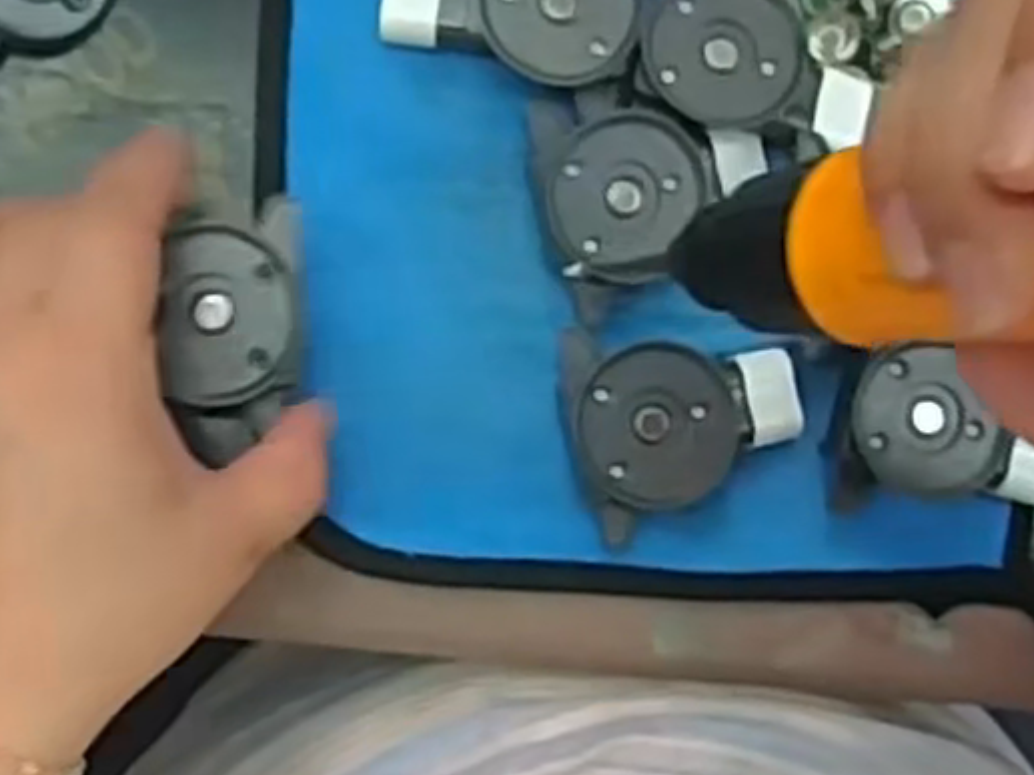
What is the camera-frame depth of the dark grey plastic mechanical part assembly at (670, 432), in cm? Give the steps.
Edge pixels: (576, 472), (793, 362)
True size across the line of sight ≈ 6.4 cm
Size in pixels = √((793 - 576)² + (472 - 362)²) = 243 px
Focal length ≈ 1450 px
Distance from the camera = focal length × true size / size in pixels = 1450 × 6.4 / 243 = 38.2 cm
